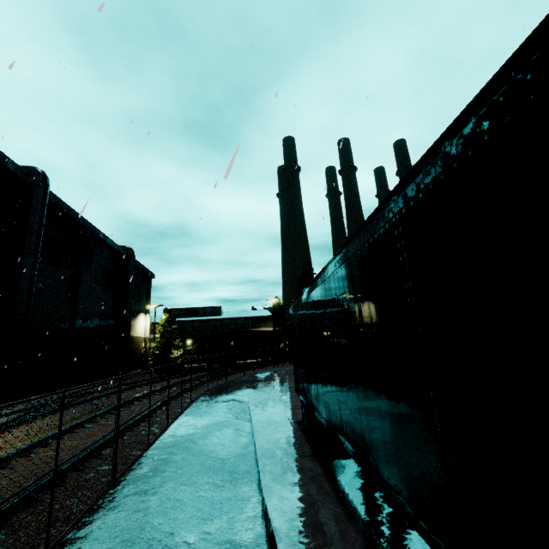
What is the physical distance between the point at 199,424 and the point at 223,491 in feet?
14.6

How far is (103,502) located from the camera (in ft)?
16.7

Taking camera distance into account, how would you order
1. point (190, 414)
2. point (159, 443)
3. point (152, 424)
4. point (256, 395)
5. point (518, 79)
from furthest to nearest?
point (256, 395) → point (190, 414) → point (152, 424) → point (159, 443) → point (518, 79)

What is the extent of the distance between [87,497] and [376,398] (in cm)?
578

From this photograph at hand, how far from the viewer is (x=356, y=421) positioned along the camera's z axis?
363 cm

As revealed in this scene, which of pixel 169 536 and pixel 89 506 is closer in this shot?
pixel 169 536

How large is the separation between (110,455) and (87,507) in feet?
8.09

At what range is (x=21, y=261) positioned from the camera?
18562 millimetres

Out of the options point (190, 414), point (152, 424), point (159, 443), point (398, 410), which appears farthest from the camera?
point (190, 414)

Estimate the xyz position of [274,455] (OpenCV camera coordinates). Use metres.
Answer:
(-0.01, 4.16, 6.32)

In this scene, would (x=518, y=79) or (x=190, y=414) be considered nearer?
(x=518, y=79)

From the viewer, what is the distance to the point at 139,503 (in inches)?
196

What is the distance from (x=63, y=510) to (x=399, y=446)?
5.74 meters

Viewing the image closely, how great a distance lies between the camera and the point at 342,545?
135 inches

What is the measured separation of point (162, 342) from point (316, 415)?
44.2 meters

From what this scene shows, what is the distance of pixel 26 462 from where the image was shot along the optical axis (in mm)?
6844

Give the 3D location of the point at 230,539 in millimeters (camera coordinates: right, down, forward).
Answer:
(-700, 4191, 4348)

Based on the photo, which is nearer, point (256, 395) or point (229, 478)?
point (229, 478)

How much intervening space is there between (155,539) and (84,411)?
12071 mm

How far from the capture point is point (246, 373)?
85.9 ft

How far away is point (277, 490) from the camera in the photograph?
480cm

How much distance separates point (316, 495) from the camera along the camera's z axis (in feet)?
14.9

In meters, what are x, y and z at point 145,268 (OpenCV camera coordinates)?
(-20.49, -0.88, 43.56)
